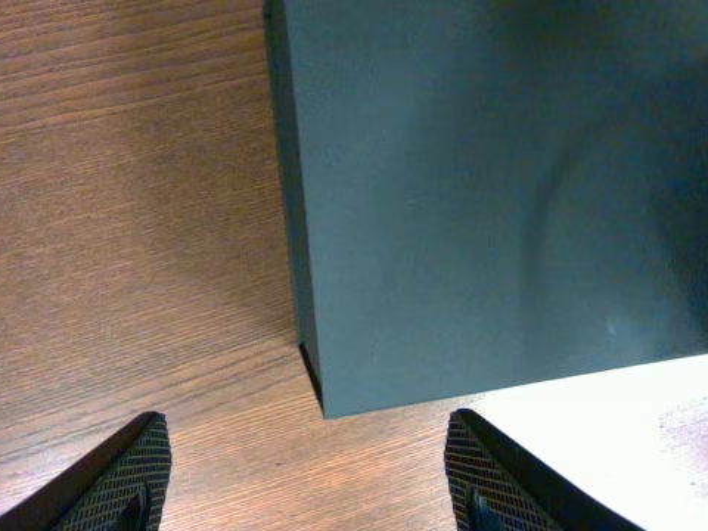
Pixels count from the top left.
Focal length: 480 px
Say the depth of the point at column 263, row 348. 0.271 meters
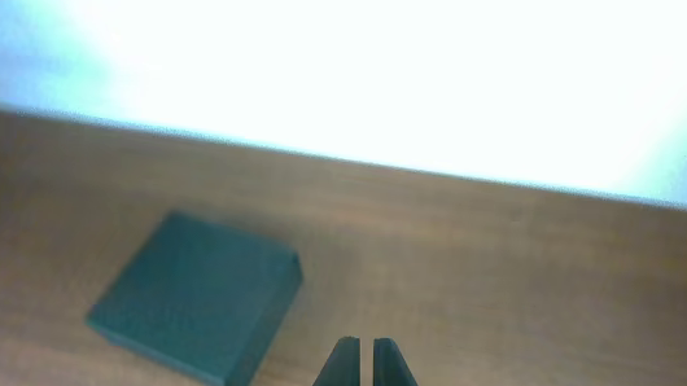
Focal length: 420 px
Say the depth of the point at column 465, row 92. 0.610 meters
